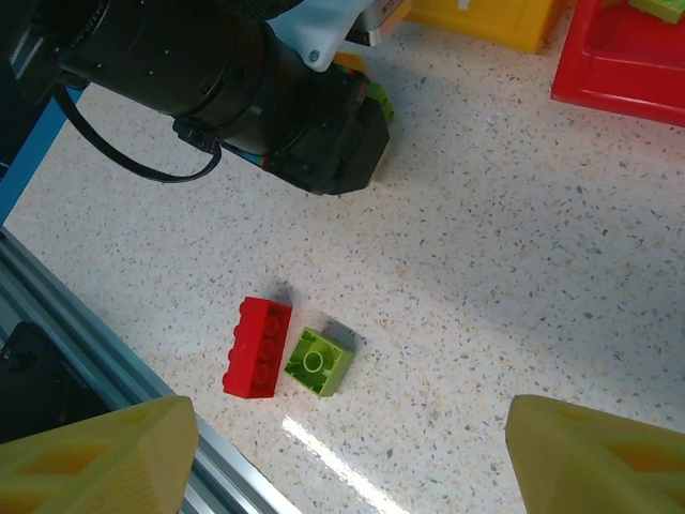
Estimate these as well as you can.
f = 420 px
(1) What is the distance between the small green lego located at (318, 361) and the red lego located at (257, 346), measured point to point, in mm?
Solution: 40
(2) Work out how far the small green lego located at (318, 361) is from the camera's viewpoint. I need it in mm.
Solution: 266
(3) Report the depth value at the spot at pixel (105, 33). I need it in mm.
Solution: 130
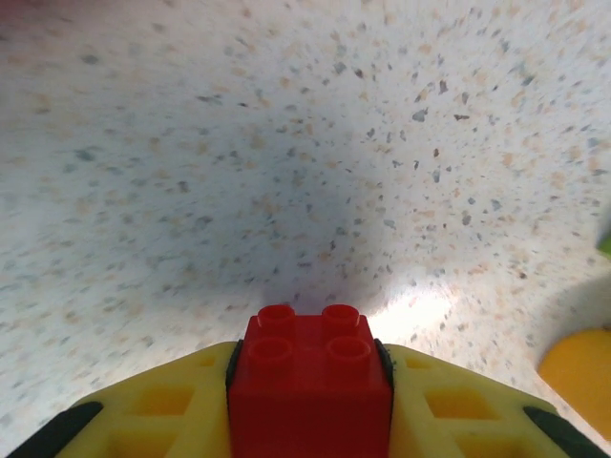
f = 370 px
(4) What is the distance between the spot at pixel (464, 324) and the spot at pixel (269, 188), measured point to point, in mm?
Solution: 77
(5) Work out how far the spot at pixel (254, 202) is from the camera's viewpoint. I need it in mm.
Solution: 111
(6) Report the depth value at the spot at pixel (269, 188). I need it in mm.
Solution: 110
